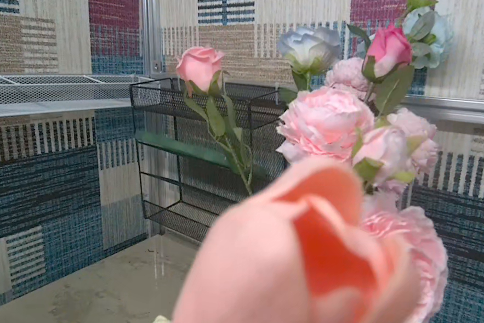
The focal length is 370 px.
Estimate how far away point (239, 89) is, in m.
0.768
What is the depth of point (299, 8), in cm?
68.7
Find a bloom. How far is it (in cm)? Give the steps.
Position in the image: (322, 121)
Edges: (277, 126), (373, 122)
Apparent size = sqrt((373 - 277)^2 + (126 - 122)^2) = 96 px
Real size ≈ 7.3 cm
Depth = focal length * real size / apparent size = 370 * 7.3 / 96 = 28.1 cm
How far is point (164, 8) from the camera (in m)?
0.895
